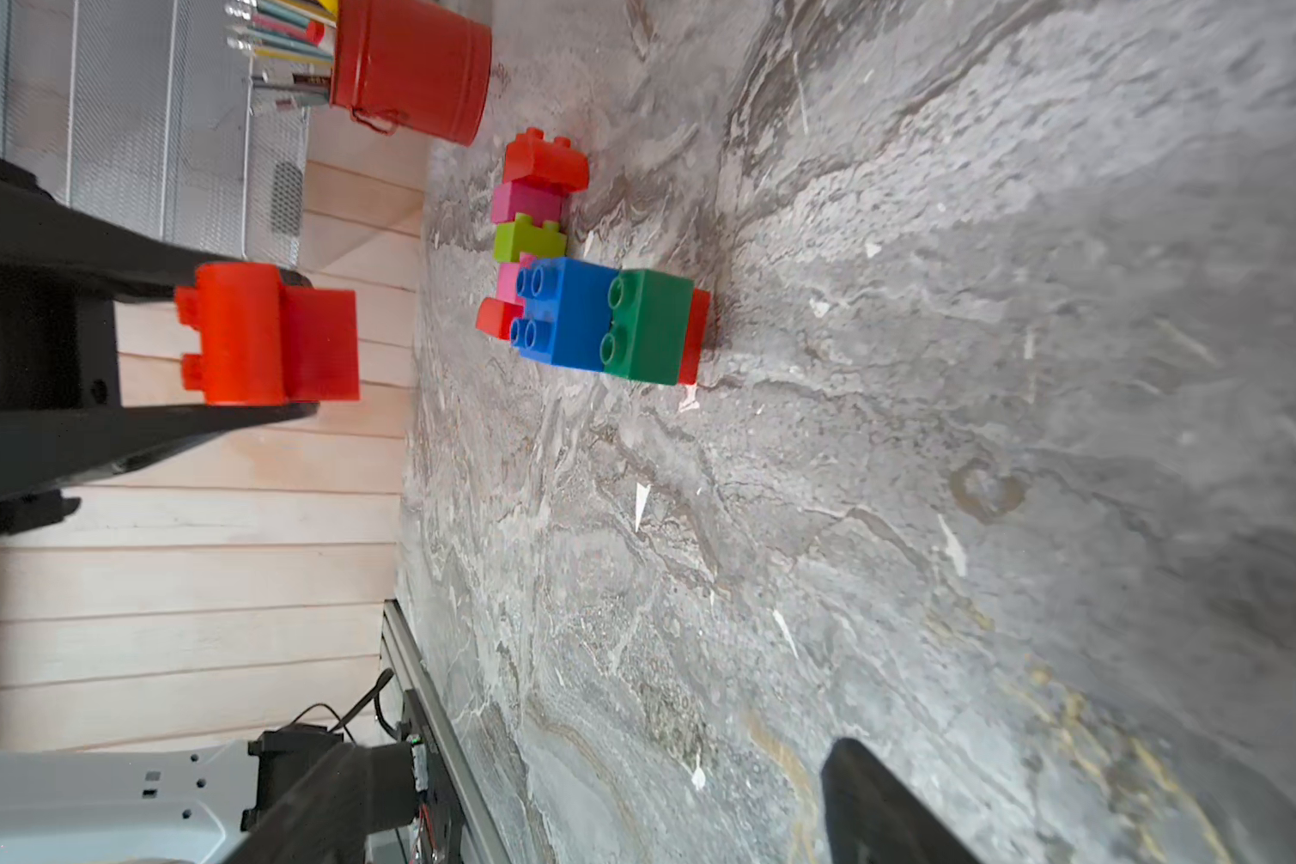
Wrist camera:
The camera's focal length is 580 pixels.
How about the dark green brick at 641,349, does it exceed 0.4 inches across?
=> Yes.
